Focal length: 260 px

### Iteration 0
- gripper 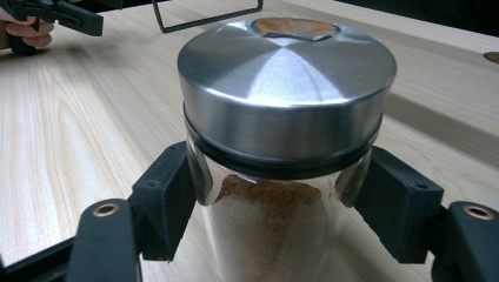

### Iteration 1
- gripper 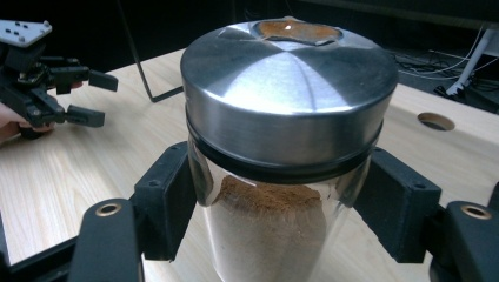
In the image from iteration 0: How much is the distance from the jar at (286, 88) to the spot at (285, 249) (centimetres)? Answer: approx. 5.1cm
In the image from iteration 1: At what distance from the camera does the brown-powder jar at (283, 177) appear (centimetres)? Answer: approx. 6.2cm
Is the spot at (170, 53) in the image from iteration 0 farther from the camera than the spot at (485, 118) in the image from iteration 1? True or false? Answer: false
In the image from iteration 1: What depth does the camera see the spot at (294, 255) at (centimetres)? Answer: approx. 8.2cm
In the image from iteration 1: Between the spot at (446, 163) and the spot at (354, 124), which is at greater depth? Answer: the spot at (446, 163)
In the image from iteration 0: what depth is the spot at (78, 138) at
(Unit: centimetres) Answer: approx. 22.2cm
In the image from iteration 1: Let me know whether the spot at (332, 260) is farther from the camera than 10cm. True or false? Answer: true
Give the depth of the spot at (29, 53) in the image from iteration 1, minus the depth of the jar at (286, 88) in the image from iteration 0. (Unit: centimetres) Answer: 25.0cm
